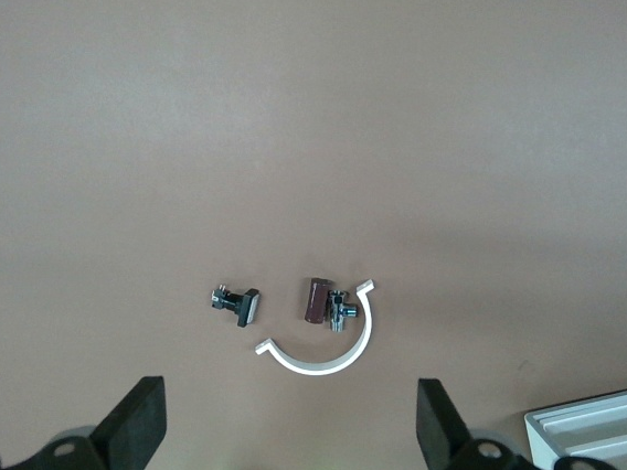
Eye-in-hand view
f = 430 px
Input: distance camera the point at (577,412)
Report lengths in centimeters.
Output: It's roughly 63.2 centimeters from the lens.
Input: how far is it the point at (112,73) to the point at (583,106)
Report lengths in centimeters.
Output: I'd say 64.5 centimeters.
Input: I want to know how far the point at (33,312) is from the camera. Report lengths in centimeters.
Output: Close to 64.3 centimeters.
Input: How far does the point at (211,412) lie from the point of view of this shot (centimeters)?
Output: 66.5 centimeters.
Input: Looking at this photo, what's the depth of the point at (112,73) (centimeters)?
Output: It's about 58.4 centimeters away.
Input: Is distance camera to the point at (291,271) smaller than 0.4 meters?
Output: No
